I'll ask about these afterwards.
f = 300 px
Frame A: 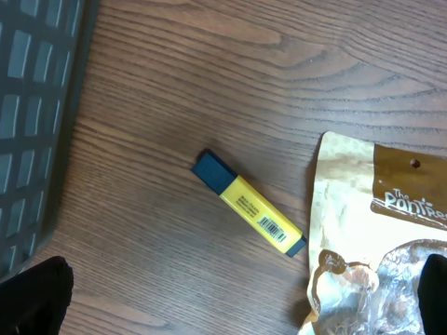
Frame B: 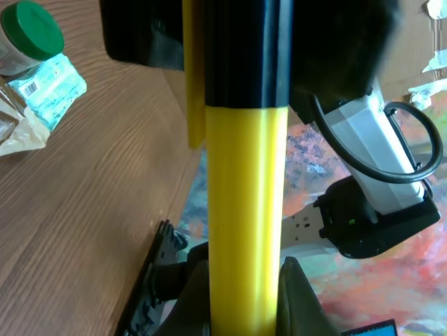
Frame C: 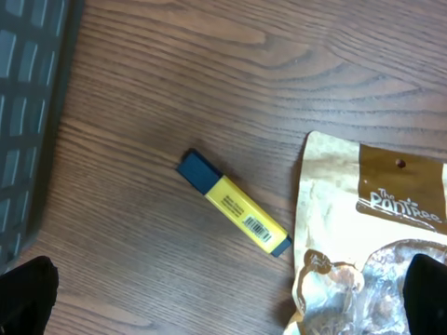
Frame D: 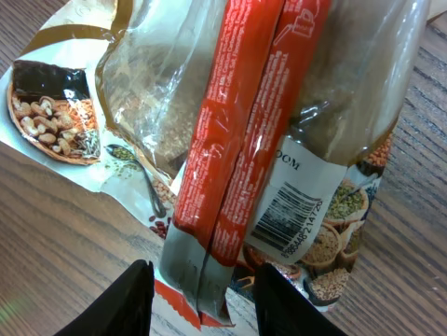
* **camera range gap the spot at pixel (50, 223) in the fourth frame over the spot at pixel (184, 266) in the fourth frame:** 3 in
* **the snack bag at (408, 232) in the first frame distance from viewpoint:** 9 in
